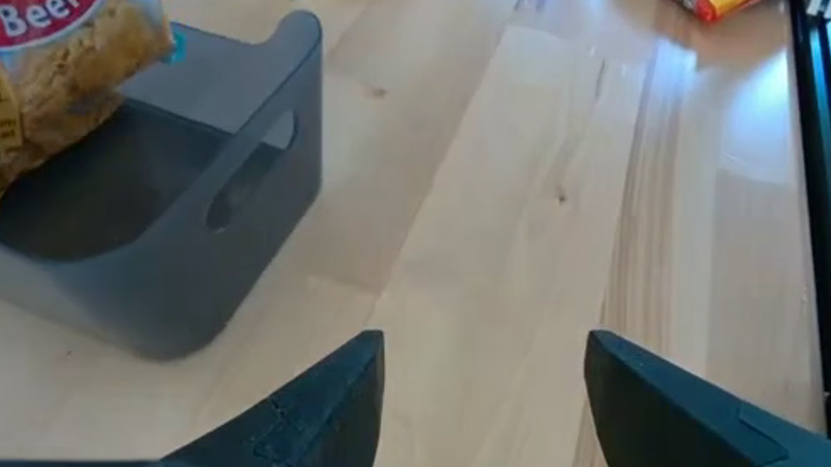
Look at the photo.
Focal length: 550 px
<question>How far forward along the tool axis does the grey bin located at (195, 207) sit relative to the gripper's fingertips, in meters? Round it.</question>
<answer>0.07 m along the approach axis.</answer>
